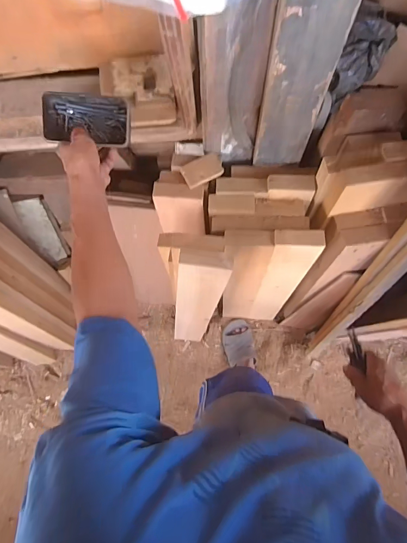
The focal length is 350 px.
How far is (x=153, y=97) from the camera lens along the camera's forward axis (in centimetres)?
67.1

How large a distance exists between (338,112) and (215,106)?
0.24m

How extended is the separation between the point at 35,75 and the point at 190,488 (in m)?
0.81

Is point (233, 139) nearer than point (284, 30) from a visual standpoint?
No

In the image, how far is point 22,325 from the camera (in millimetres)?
1079

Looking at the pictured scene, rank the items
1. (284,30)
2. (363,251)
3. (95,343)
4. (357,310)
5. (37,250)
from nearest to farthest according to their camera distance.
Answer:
1. (95,343)
2. (284,30)
3. (363,251)
4. (357,310)
5. (37,250)

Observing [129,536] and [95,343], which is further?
[95,343]

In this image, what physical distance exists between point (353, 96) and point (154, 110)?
1.199 ft

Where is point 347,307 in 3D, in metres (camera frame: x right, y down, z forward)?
(0.388, 0.098, 0.946)

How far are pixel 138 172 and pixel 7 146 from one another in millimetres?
398

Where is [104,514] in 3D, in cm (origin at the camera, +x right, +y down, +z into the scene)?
(-6.2, 15.2, 22.0)

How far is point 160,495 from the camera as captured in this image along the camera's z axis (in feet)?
0.81

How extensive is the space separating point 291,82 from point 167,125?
0.27 m

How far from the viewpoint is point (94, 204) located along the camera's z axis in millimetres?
535

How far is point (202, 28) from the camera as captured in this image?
0.48 meters

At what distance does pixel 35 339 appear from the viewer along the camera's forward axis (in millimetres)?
1156

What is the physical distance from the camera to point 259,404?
0.66m

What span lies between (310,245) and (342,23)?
363mm

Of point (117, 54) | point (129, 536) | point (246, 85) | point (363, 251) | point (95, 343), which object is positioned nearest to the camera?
point (129, 536)

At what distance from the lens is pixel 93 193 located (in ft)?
1.77

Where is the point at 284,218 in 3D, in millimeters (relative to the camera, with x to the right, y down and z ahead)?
(167, -108, 722)

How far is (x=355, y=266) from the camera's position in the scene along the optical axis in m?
0.82
